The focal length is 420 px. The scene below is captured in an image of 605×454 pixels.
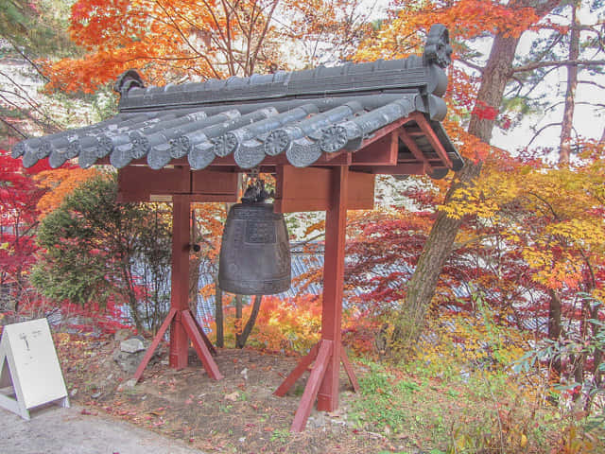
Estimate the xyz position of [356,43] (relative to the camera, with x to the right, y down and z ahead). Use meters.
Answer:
(0.98, -3.31, 7.53)

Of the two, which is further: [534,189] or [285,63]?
[285,63]

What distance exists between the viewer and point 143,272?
6242mm

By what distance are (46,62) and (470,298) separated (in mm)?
8245

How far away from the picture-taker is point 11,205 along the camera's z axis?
770 centimetres

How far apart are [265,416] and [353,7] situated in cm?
685

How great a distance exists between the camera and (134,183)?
4.19m

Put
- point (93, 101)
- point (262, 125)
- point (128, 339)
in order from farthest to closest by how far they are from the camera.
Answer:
1. point (93, 101)
2. point (128, 339)
3. point (262, 125)

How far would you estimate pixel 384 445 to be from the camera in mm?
3182

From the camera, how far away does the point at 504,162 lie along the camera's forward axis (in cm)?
654

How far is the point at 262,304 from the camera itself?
314 inches

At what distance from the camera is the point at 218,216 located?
7.40 meters

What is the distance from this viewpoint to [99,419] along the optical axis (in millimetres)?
3537

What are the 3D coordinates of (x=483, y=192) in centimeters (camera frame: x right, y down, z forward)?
(260, -49, 596)

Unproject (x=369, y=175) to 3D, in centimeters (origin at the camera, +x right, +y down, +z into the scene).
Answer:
(68, -53, 424)

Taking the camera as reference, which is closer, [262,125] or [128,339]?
[262,125]

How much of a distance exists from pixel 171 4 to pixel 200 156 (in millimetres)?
4522

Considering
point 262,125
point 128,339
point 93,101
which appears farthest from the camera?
point 93,101

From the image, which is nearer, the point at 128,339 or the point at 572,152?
the point at 128,339

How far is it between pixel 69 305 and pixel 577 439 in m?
6.07

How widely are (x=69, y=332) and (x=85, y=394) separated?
2352 millimetres

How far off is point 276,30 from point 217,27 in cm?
209

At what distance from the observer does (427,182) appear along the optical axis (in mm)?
7473
